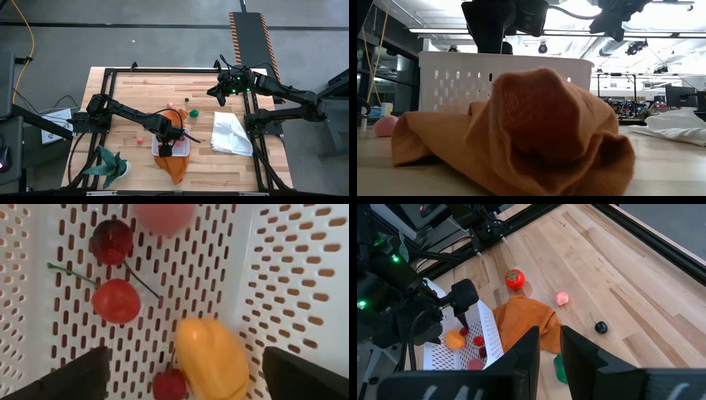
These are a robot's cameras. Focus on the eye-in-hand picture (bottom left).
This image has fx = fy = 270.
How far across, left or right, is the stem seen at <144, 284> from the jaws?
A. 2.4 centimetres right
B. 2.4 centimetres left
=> B
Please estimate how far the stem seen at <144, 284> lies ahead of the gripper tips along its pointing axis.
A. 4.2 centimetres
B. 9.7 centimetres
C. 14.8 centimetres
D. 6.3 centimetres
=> D
